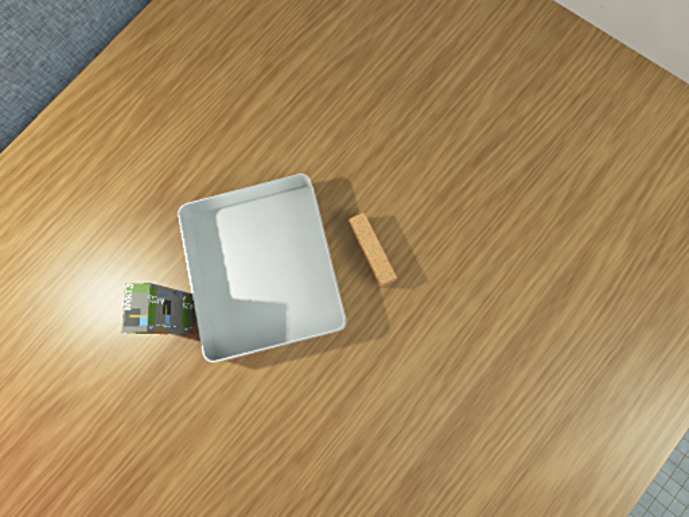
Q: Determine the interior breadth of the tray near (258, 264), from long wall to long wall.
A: about 0.195 m
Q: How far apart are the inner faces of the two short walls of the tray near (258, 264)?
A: about 0.228 m
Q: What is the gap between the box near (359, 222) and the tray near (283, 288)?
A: about 0.040 m
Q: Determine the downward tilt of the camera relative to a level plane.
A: about 79°
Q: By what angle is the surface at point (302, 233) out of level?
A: about 0°
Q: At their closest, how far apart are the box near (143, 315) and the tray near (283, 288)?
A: about 0.013 m
